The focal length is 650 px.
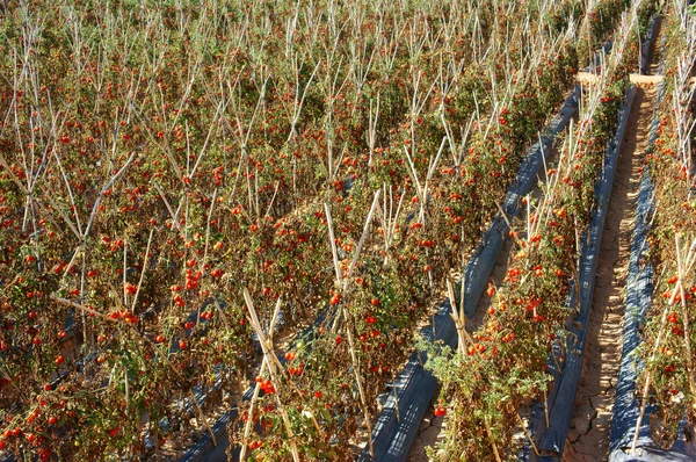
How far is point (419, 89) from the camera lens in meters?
8.24

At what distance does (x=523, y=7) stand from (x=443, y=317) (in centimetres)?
895

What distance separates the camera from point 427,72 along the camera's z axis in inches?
330

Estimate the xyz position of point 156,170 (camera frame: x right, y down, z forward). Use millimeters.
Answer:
(-1657, -526, 5598)

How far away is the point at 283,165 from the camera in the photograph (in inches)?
226

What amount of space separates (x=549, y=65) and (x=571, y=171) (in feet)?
11.4

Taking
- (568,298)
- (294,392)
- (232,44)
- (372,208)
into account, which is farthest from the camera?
(232,44)

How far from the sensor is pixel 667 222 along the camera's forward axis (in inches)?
183

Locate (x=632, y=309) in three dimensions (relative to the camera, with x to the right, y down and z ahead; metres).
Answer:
(1.94, 0.53, 4.41)

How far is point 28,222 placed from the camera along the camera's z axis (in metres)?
5.27

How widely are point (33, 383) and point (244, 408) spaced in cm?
151

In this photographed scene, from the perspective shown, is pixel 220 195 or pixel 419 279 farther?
pixel 220 195

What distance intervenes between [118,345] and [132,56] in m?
6.57

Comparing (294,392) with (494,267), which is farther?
(494,267)

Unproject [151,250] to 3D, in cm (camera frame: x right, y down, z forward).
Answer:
(-140, 14, 462)

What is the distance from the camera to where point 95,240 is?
447cm

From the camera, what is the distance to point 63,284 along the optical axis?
11.2ft

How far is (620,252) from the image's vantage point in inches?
241

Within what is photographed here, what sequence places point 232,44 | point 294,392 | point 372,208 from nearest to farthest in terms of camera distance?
point 294,392
point 372,208
point 232,44

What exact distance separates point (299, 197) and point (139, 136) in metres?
1.81

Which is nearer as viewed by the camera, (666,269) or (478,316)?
(666,269)

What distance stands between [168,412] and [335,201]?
2166 millimetres

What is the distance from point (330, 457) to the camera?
9.35 ft
